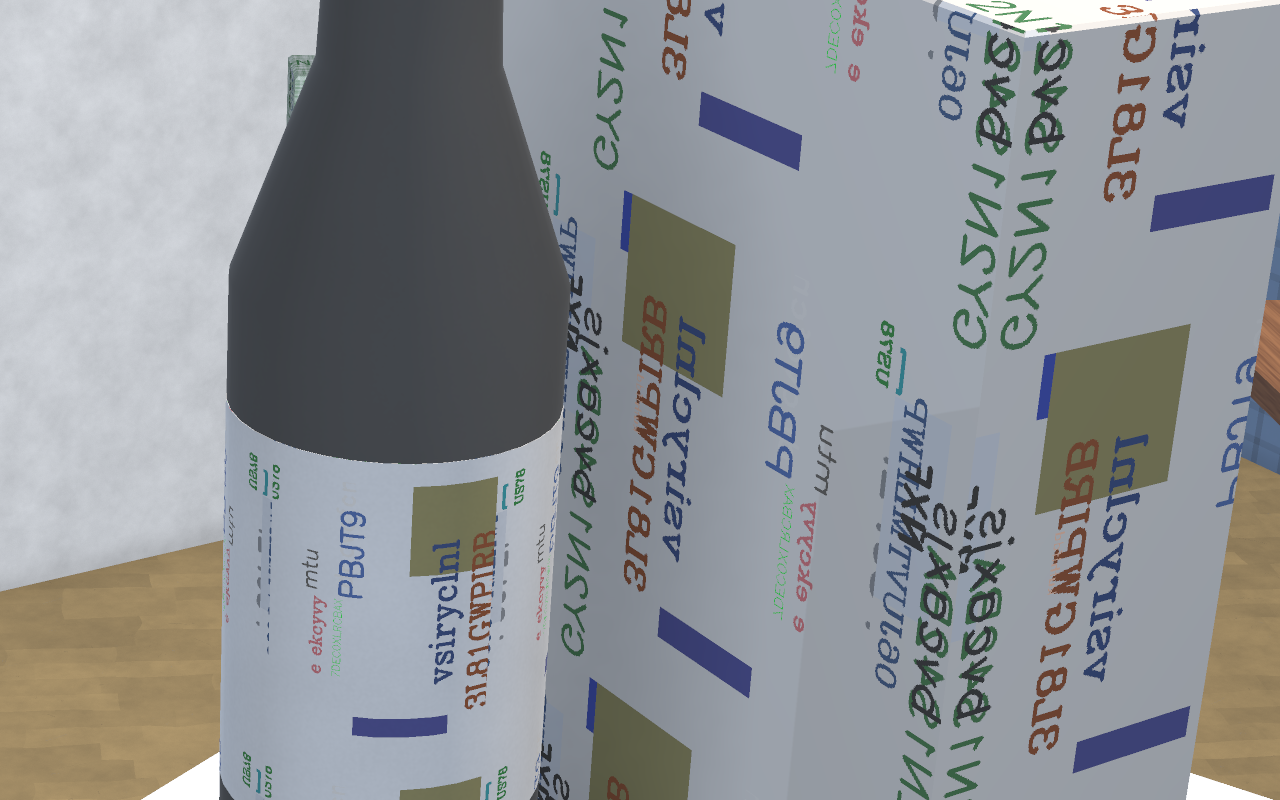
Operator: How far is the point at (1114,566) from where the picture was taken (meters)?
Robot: 0.50
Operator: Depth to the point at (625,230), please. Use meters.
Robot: 0.54
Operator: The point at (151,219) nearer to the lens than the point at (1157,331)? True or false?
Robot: false
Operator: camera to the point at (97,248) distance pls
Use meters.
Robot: 3.64
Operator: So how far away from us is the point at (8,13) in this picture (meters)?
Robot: 3.46
